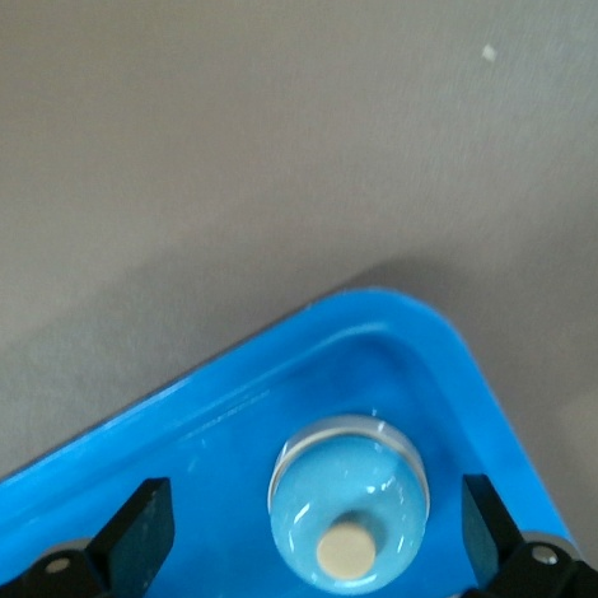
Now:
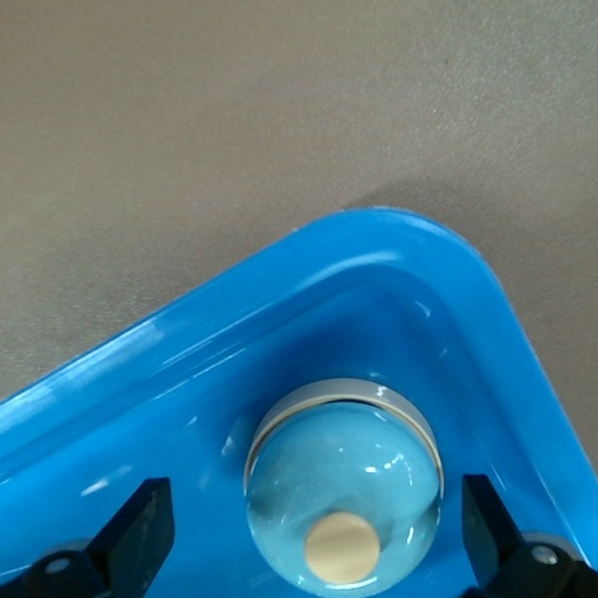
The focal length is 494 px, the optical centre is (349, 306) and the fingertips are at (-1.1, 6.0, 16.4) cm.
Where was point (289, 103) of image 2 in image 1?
[305, 201]
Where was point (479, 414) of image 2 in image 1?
[455, 441]
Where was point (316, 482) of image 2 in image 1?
[326, 499]
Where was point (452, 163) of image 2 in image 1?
[431, 244]
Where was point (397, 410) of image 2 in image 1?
[390, 440]
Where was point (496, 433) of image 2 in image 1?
[465, 452]
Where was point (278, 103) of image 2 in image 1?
[296, 201]
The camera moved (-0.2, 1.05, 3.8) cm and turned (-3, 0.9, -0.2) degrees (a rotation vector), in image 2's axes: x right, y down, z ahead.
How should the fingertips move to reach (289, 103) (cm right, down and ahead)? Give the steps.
In image 1: (305, 201)
Lens distortion: small
With the camera's turn undone = (305, 201) rotated by (3, -0.9, 0.2) degrees = (297, 173)
Disparity in y = 173 - 103 = 70 px
Pixels from centre = 173 - 306 = -133 px
Depth = (focal length * move down - pixels from centre * move ahead) / disparity = (494 * 1.05 - (-133) * 3.8) / 70 = (518.7 - (-505.4)) / 70 = 1024.1 / 70 = 14.6 cm
Right of the camera = (x - centre x) * depth / focal length = (289 - 349) * 14.6 / 494 = -1.8 cm
Down from the camera = (y - centre y) * depth / focal length = (103 - 306) * 14.6 / 494 = -6.0 cm
Offset = (right, down, depth) - fingertips = (-1.8, -6.0, 14.6) - (-1.1, 6.0, 16.4) = (-0.7, -12.0, -1.8) cm
If I closed now, would that point be between the fingertips? no
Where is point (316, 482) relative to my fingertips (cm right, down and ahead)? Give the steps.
In image 1: (326, 499)
Lens distortion: small, but the point shifts too little to triangulate reliably
Depth ~ 12.9 cm
Right of the camera = (x - centre x) * depth / focal length = (316 - 349) * 12.9 / 494 = -0.9 cm
Down from the camera = (y - centre y) * depth / focal length = (482 - 306) * 12.9 / 494 = 4.6 cm
Offset = (right, down, depth) - fingertips = (-0.9, 4.6, 12.9) - (-1.1, 6.0, 16.4) = (0.2, -1.4, -3.5) cm
If I closed now, would that point be between the fingertips? maybe
